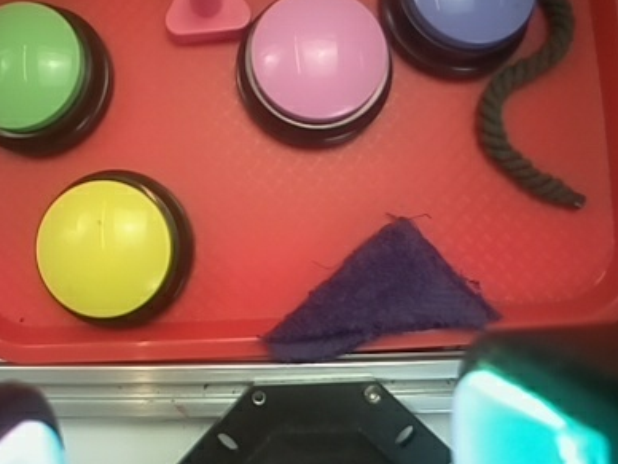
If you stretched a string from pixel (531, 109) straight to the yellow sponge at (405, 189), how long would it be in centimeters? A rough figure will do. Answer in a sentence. I don't see any yellow sponge in this image.
From the camera's point of view, is pixel (142, 69) more than 70 centimetres away? True or false? False.
